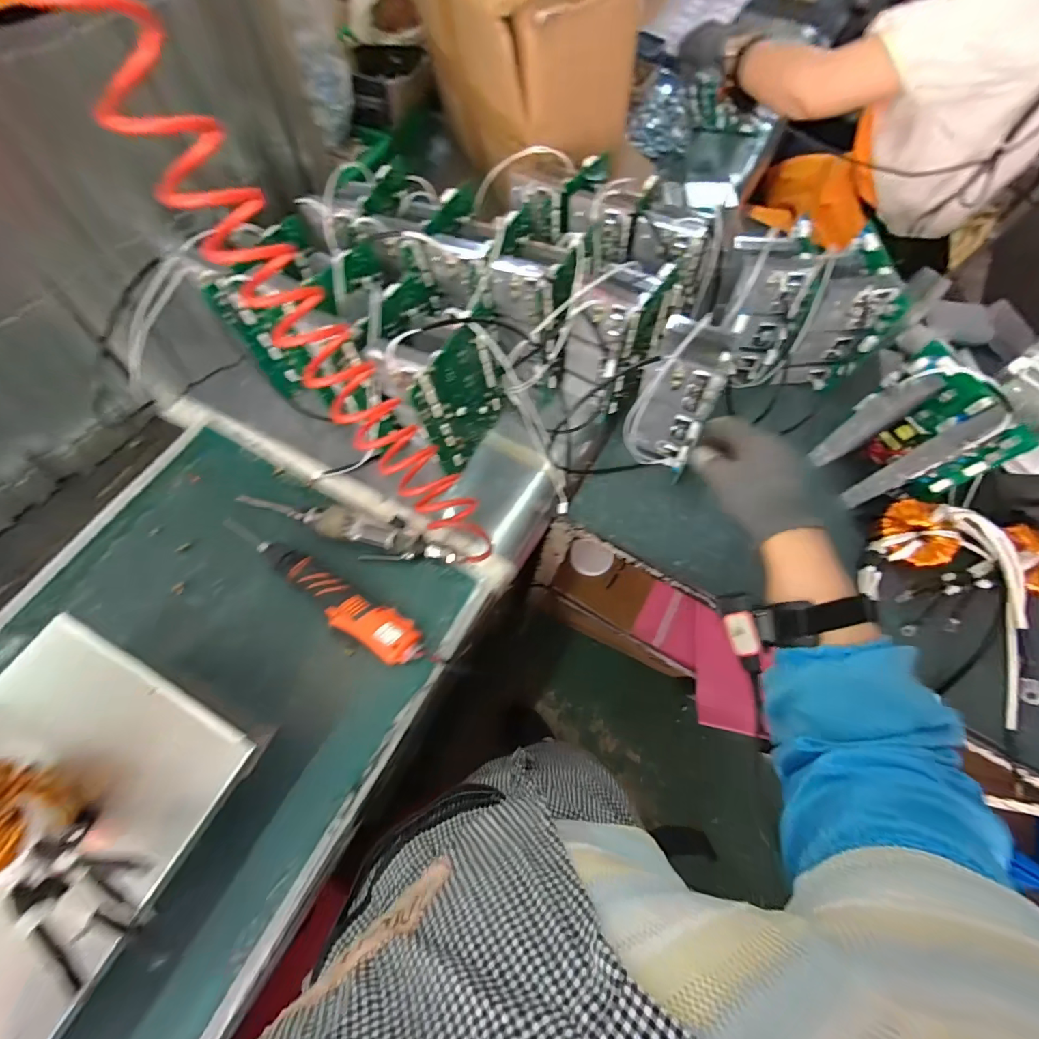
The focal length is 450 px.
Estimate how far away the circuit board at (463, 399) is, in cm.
57.7
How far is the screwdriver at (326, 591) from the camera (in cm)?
54.9
